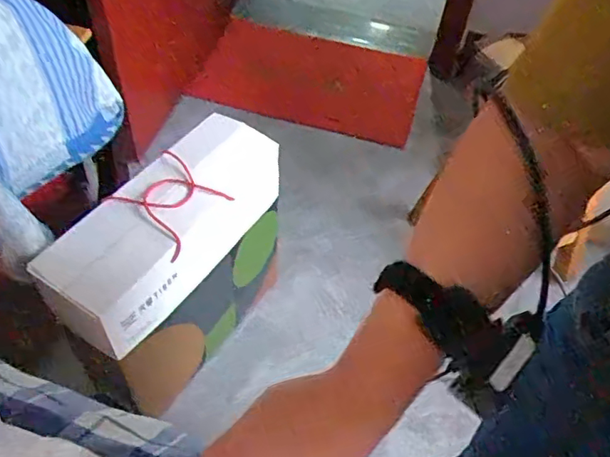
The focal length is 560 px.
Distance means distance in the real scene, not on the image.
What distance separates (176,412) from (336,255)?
1.746 feet

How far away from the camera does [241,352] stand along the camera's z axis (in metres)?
1.21

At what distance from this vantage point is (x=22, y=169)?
100.5cm

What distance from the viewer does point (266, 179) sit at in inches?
40.22

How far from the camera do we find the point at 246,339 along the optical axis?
1228 mm

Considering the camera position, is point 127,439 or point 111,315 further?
point 111,315

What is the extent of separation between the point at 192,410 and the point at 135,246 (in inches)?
16.55

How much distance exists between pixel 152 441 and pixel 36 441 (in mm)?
107

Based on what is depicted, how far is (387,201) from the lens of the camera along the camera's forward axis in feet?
4.80

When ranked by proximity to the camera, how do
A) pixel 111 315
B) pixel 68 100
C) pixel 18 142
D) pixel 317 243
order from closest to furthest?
pixel 111 315, pixel 18 142, pixel 68 100, pixel 317 243

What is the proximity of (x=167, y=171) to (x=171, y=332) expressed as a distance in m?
0.39

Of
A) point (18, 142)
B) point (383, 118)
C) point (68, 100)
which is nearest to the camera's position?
point (18, 142)

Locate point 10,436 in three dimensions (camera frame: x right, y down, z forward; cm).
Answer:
(-26.9, 19.0, 50.9)

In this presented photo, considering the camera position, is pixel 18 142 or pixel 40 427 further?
pixel 18 142

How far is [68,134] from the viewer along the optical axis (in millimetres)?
1084

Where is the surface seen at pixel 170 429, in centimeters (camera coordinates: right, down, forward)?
(-14.2, 21.2, 58.7)

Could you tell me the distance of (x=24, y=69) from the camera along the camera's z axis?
93.4cm

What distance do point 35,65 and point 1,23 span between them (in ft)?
0.29

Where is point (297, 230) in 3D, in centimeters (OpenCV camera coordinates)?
(-1.9, 0.6, 139.0)

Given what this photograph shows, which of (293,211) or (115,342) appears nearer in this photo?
(115,342)

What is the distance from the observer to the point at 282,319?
127.2cm

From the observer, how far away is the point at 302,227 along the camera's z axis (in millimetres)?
1406

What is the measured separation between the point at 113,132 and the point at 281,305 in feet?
1.77
